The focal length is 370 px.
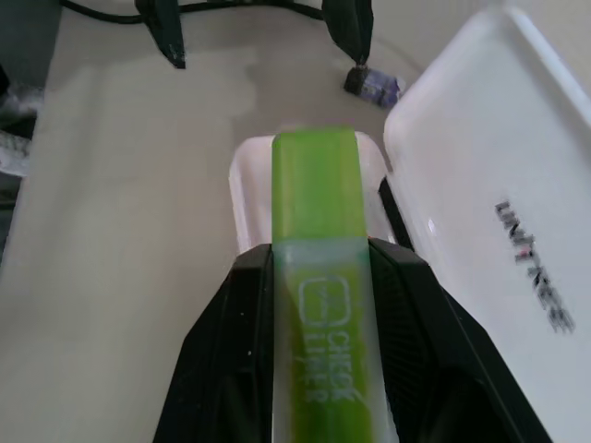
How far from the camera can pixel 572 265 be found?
142mm

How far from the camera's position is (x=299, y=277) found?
0.084 m

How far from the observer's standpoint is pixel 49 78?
244mm

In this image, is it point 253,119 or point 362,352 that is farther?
point 253,119

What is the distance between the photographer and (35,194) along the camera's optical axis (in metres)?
0.205

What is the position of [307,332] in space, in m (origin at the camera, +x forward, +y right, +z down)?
(0.078, 0.004, 0.024)

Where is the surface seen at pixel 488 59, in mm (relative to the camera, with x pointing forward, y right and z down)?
(171, 93, -76)

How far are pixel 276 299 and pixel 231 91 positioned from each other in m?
0.213

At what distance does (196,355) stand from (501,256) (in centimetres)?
15.7

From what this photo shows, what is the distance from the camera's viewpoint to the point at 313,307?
8.1cm

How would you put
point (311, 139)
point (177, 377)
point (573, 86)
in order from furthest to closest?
point (573, 86), point (311, 139), point (177, 377)

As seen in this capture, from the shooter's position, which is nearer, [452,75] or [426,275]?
[426,275]

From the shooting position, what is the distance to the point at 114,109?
9.44 inches

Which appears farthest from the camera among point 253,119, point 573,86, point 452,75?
point 253,119

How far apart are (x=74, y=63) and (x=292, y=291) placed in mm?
261

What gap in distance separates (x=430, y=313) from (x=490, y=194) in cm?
13.3

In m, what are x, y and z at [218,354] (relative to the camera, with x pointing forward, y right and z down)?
(0.060, -0.012, 0.022)

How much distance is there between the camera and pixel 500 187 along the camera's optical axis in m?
0.168

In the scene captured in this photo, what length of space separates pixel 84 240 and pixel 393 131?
0.628ft

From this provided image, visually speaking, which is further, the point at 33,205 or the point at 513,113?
the point at 33,205

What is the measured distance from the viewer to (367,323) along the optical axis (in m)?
0.080

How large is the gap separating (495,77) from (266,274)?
0.155 meters

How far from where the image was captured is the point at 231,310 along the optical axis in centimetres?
6.6
